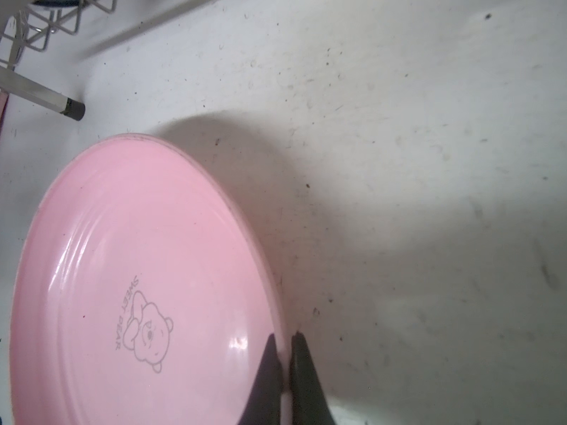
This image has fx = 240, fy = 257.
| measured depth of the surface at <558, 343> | 8 cm. |
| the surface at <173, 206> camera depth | 13 cm. |
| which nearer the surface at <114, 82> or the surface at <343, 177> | The surface at <343, 177>. |
